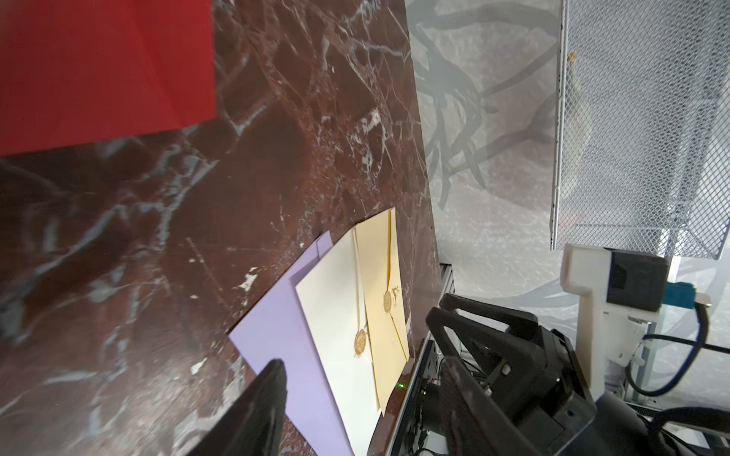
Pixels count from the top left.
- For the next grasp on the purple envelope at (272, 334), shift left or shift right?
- Left
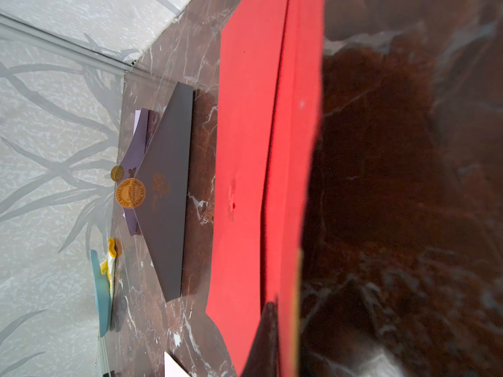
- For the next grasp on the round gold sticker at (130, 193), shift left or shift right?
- Left
